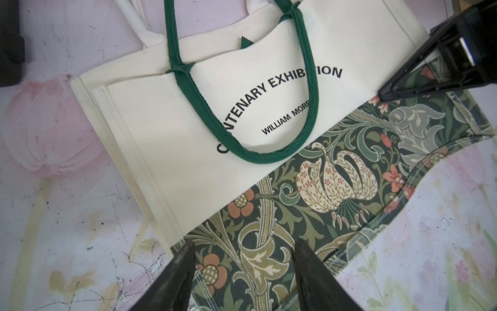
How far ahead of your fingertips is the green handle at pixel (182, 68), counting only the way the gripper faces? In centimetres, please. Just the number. 17.4
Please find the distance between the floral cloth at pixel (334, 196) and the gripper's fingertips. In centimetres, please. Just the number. 18.9
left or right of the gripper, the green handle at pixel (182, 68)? left
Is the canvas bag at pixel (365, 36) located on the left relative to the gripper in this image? No.
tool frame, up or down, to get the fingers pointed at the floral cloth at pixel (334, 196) down
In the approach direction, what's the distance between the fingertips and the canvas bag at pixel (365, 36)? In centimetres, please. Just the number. 27.9
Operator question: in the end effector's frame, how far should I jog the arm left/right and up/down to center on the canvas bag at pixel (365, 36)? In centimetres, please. right 20.1; up 11.7
